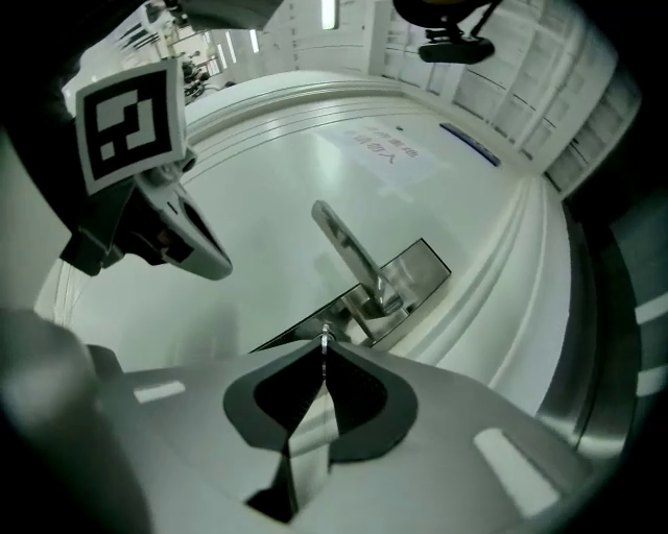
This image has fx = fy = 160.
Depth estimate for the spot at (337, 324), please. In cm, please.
16.4 cm.
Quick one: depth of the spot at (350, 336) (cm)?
15.7 cm.
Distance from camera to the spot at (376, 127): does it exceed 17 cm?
Yes.
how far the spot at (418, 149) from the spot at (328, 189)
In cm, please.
29.8 cm.
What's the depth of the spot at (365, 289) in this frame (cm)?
13.6 cm.
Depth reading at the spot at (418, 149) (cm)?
33.1 cm.
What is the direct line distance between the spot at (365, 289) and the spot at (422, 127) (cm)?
64.4 cm.
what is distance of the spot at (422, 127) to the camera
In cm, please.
40.8 cm.
